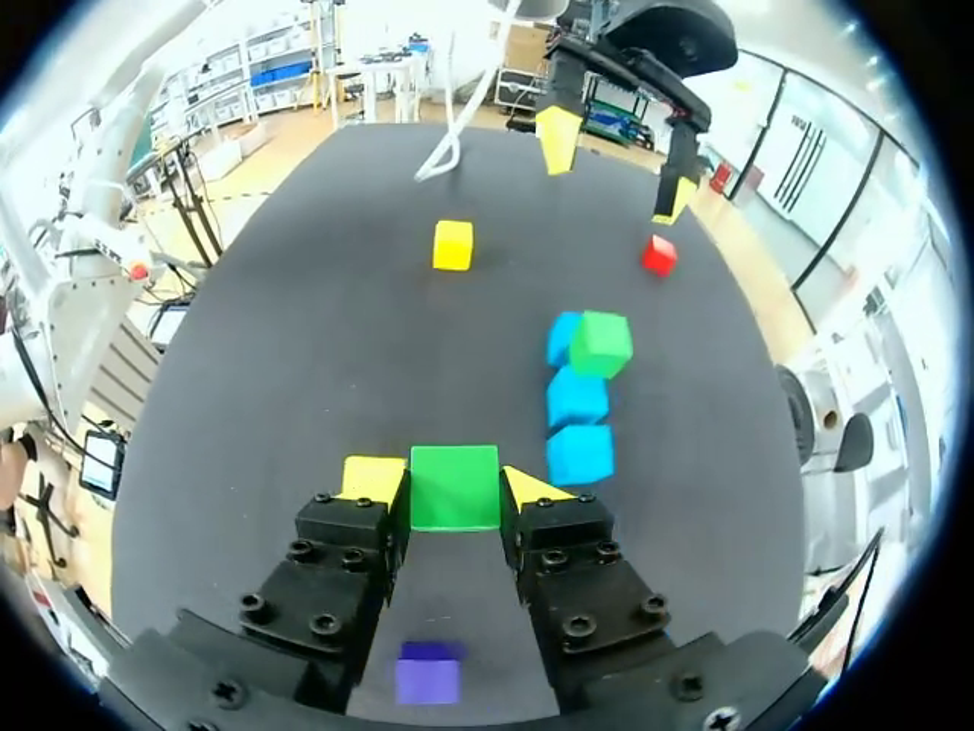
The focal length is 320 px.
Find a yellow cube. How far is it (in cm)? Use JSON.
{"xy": [454, 235], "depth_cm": 25.6}
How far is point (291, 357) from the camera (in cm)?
21.3
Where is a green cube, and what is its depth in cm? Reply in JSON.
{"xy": [454, 480], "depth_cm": 9.9}
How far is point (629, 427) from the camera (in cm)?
21.1
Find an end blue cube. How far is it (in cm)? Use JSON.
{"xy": [580, 450], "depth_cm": 16.9}
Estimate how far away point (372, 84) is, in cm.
189.8
